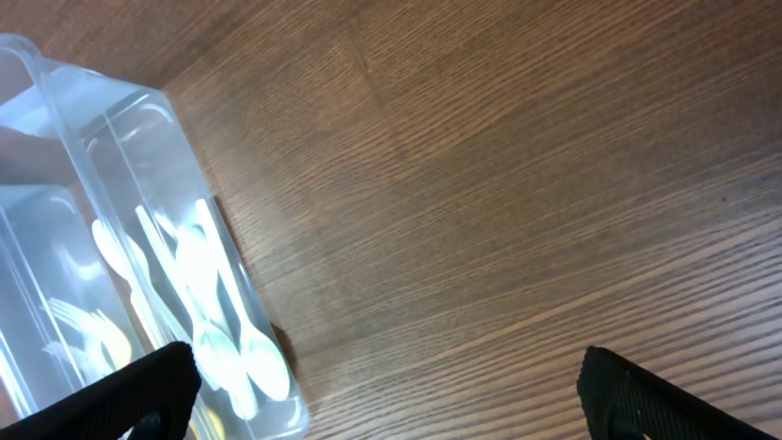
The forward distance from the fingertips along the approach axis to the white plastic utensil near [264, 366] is 16.2 centimetres.
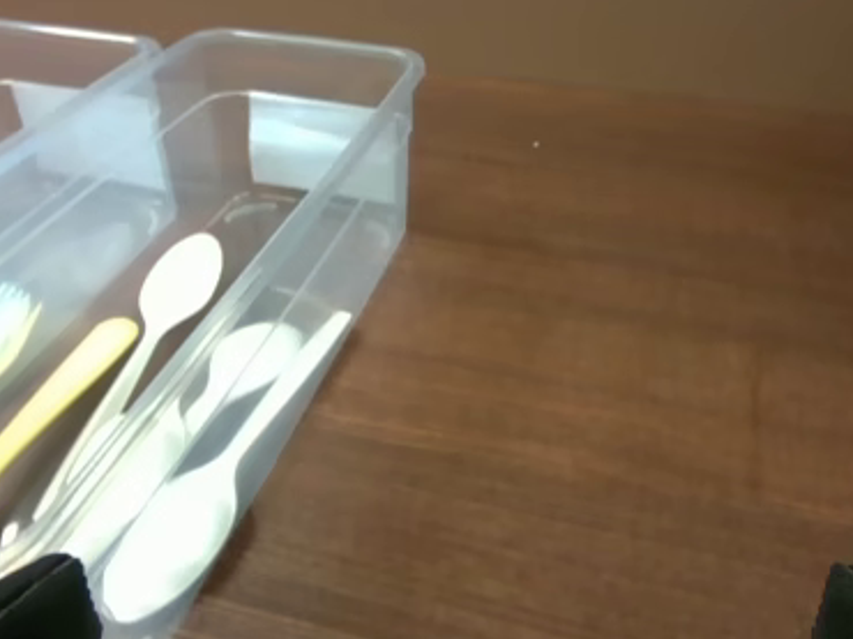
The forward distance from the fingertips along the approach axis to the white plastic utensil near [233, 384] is 20.4 centimetres.
